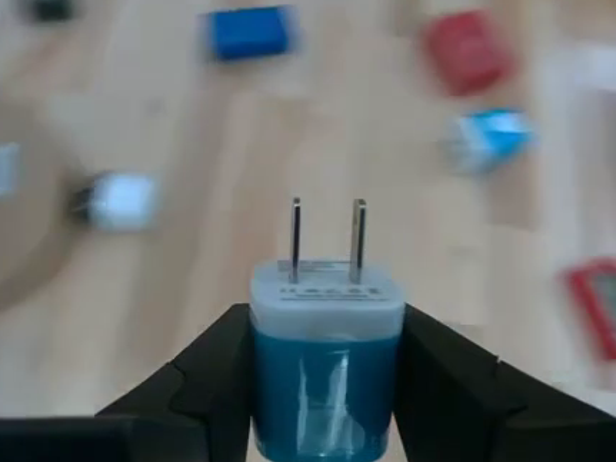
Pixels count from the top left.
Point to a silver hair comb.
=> This image doesn't seem to have a silver hair comb in it.
Work out how far the point at (159, 5) is from the point at (345, 160). I need it in cm. Tell me briefly.
=> Estimated: 19.8 cm.
Camera distance of the point at (197, 372) (cm)? Tell me briefly.
=> Roughly 6.9 cm.
Tell me how far it is between the point at (530, 349) and the blue wall charger located at (329, 361). I need it in cm. Tell me briefly.
=> About 25.3 cm apart.
